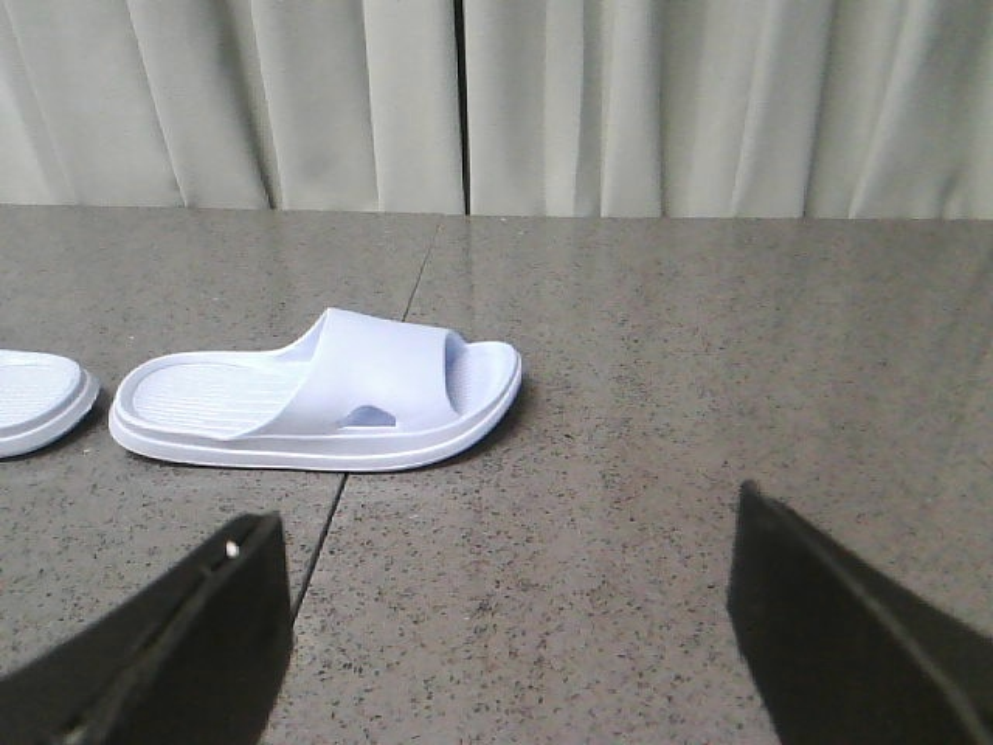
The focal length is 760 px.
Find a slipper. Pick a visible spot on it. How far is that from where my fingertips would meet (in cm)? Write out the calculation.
Where the fingertips would meet: at (511, 564), depth ≈ 11.7 cm
Slipper: at (366, 395), depth ≈ 42.0 cm
Ahead = object depth − fingertip depth = 42.0 − 11.7 = 30.3 cm
Right of the fingertips ≈ -7.2 cm
Down from the fingertips ≈ -1.0 cm
Straight-line distance = √(ahead² + right² + down²) = √(30.3² + (-7.2)² + (-1.0)²) = 31.2 cm
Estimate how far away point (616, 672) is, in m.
0.316
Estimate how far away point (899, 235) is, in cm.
70.3
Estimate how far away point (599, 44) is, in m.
0.681
